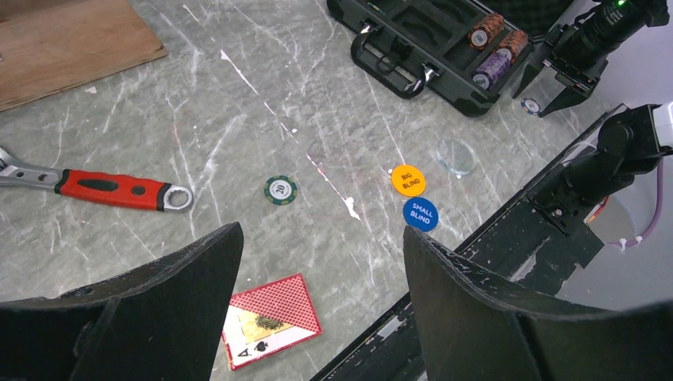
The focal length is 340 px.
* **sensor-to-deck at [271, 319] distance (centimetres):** 33.3
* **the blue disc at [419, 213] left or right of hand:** right
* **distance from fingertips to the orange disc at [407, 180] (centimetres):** 33.8
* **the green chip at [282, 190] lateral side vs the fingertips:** left
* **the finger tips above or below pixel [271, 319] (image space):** above
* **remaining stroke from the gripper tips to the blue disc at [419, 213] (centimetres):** 18.2
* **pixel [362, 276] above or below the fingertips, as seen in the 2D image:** below
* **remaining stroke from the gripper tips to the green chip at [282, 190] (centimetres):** 18.8
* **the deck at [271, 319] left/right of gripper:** left
